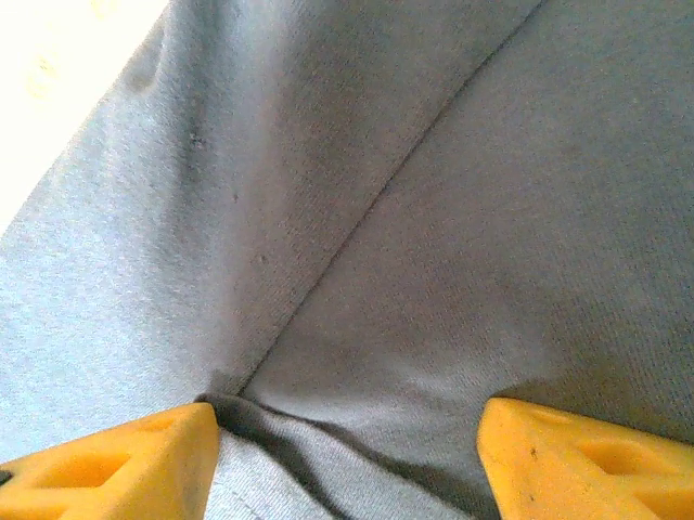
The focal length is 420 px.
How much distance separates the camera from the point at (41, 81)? 14.2 centimetres.
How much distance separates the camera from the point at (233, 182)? 10.9 centimetres.
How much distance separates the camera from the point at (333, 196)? 9.9 centimetres.
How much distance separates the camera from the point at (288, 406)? 11.0 centimetres.
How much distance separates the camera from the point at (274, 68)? 9.8 centimetres.
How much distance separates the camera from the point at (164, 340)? 11.9 centimetres.
